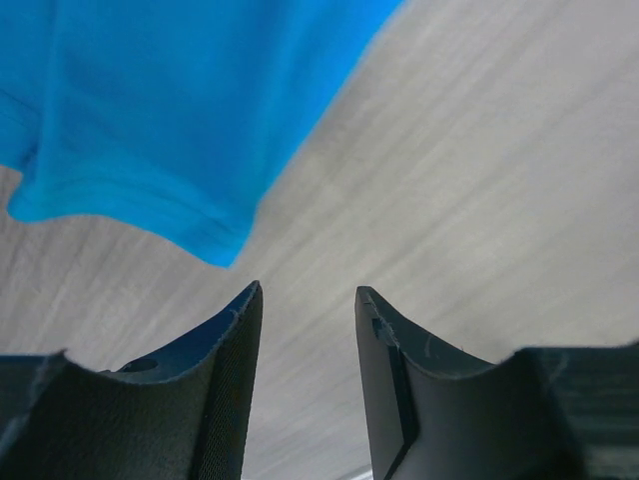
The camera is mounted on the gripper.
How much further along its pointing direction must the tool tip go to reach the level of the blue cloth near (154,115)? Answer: 1.6 inches more.
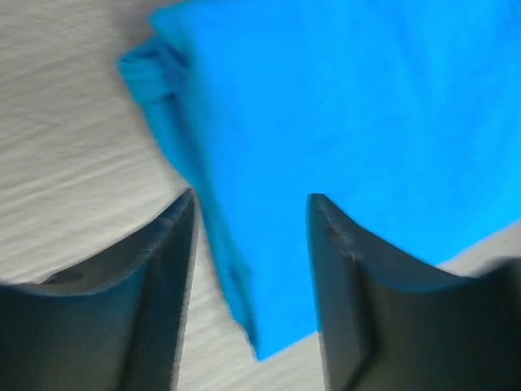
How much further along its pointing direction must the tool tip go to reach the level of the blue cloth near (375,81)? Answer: 3.9 inches more.
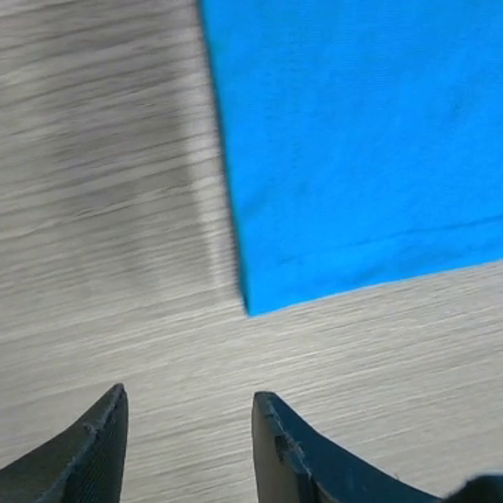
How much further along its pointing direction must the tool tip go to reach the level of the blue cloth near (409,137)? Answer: 2.3 inches more.
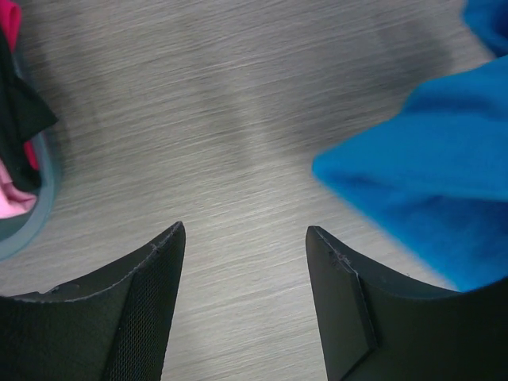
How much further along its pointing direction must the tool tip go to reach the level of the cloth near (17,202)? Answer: 3.4 inches more.
